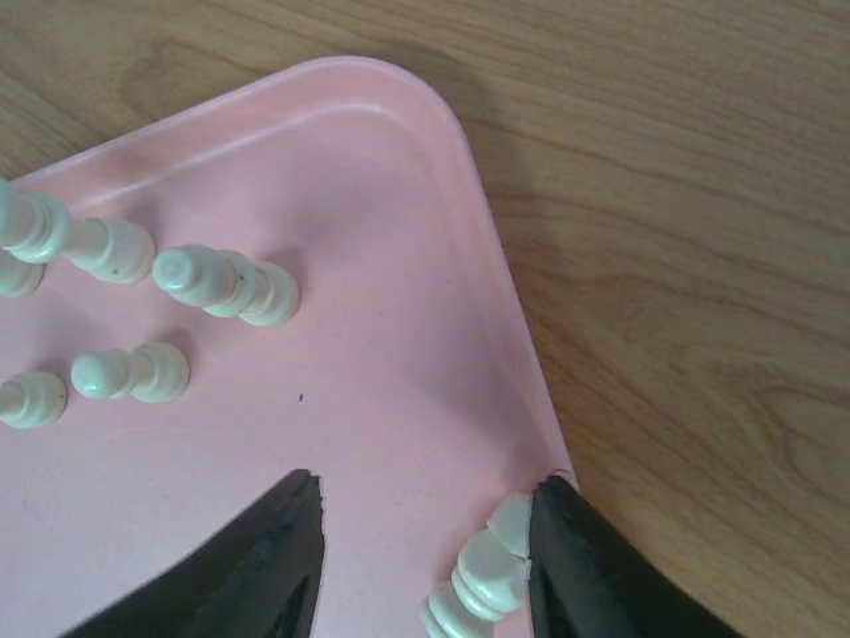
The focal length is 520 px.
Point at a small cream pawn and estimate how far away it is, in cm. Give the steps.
Location: (33, 398)
Edge pixels: (33, 372), (33, 427)
Size in the image = 427 - 372 = 55 px
True size ≈ 1.5 cm
Distance from the camera = focal length * true size / size in the image = 520 * 1.5 / 55 = 14.2 cm
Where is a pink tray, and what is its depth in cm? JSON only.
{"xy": [328, 169], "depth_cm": 13.8}
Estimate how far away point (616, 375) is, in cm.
12.4
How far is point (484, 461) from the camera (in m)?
0.125
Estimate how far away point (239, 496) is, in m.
0.135
